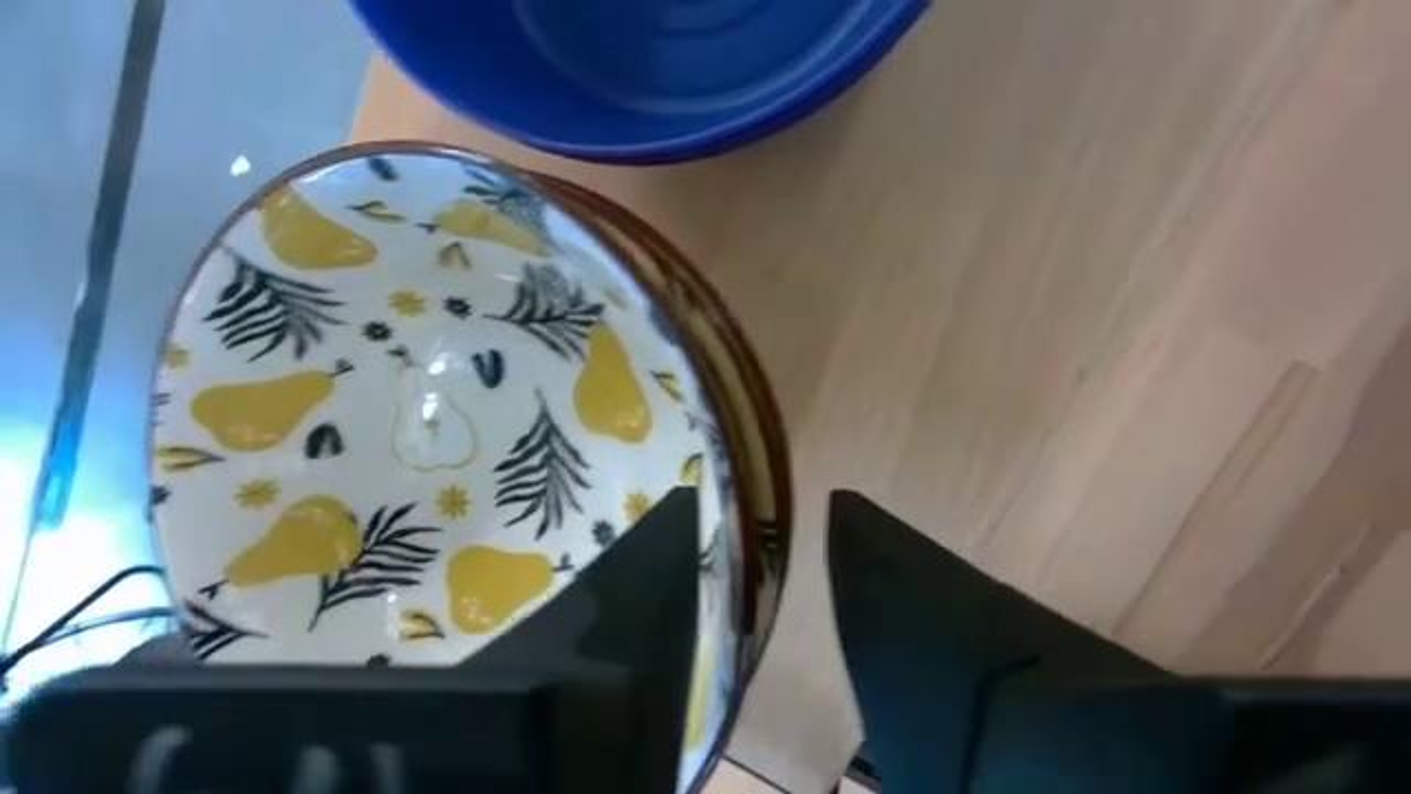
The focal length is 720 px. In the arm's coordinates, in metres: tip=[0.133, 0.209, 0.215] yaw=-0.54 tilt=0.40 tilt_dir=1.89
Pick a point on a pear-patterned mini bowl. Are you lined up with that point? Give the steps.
Pear-patterned mini bowl: at (419, 420)
Going straight down, the gripper lands at: (782, 521)
Gap right in the image ≈ -0.079 m
Gap up in the image ≈ 0.012 m
Image right, in the arm's axes = (cos(yaw), sin(yaw)) = (cos(-0.54), sin(-0.54)) = (0.858, -0.514)
Image up, in the arm's axes = (-sin(yaw), cos(yaw)) = (0.514, 0.858)
Move = gap right × image right + gap up × image up = -0.079 × (0.858, -0.514) + 0.012 × (0.514, 0.858) = (-0.062, 0.051) m
New position = tip + move = (0.133, 0.209) + (-0.062, 0.051) = (0.071, 0.260) m
Length of the move = √((-0.062)² + 0.051²) = 0.080 m
Lined up (within 0.02 m)? 0.080 ≥ 0.02, so no
